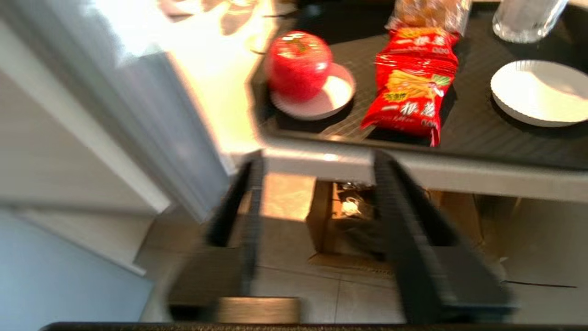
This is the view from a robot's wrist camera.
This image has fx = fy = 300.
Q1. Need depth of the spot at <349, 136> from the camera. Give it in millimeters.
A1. Somewhere near 365 millimeters.

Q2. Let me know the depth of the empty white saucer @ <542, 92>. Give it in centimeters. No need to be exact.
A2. Approximately 34 centimeters.

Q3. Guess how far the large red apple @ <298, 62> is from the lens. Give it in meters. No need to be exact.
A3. Close to 0.35 meters.

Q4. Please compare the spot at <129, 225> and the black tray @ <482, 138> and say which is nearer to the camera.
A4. Closer: the black tray @ <482, 138>

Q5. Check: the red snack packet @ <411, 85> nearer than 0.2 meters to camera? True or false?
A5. False

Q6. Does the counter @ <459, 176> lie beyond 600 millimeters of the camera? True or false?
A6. False

